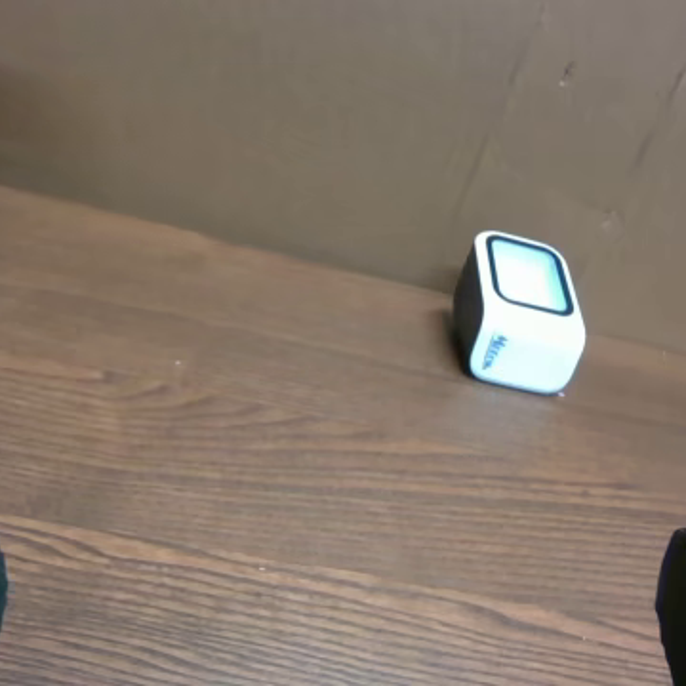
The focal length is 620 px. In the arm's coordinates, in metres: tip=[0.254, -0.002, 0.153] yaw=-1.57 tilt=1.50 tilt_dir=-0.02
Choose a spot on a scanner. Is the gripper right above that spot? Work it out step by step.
Scanner: pixel (528, 315)
Spot straight below the gripper: below the image
Gap right in the image ~ 0.195 m
Gap up in the image ~ 0.366 m
Image right, in the arm's axes = (cos(yaw), sin(yaw)) = (cos(-1.57), sin(-1.57)) = (0.001, -1.000)
Image up, in the arm's axes = (-sin(yaw), cos(yaw)) = (1.000, 0.001)
Move = gap right * image right + gap up * image up = 0.195 * (0.001, -1.000) + 0.366 * (1.000, 0.001) = (0.366, -0.195) m
Goal = tip + move = (0.254, -0.002) + (0.366, -0.195) = (0.620, -0.197) m
Distance to move = sqrt(0.366**2 + (-0.195)**2) = 0.415 m
Lined up (within 0.02 m)? 0.415 >= 0.02, so no
